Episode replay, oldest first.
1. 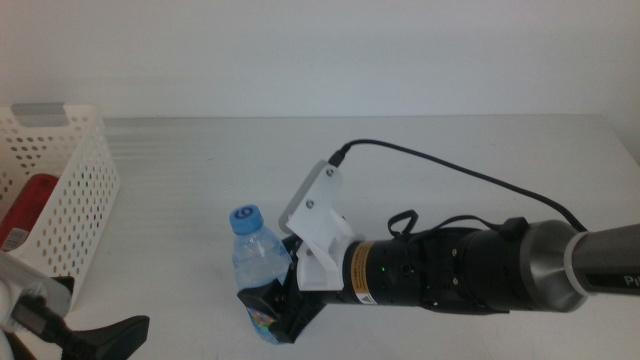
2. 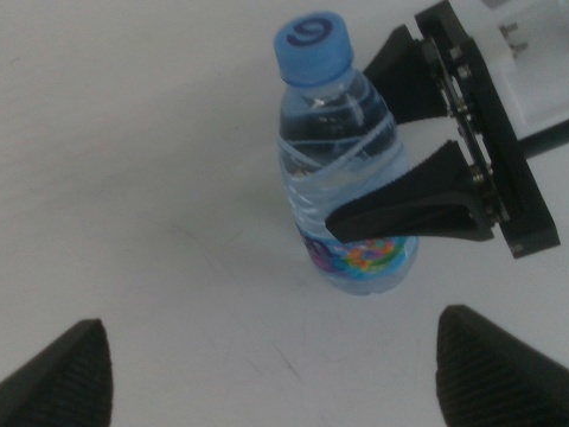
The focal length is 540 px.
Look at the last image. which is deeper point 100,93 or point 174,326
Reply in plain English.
Comparing how far point 100,93 and point 174,326 are from the camera, the farther is point 100,93.

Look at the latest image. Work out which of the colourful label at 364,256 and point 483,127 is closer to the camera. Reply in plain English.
Comparing how far the colourful label at 364,256 and point 483,127 are from the camera, the nearer is point 483,127.

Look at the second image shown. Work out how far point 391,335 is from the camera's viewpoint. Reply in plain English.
The camera is separated from point 391,335 by 31.5cm.

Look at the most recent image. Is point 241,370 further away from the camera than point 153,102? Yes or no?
No

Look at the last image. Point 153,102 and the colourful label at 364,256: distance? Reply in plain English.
As the crow flies, point 153,102 to the colourful label at 364,256 is 24.9cm.

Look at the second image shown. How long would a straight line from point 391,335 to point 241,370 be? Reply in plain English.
The distance of point 391,335 from point 241,370 is about 8.9cm.

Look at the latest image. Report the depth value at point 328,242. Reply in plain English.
The distance from the camera to point 328,242 is 26.8cm.

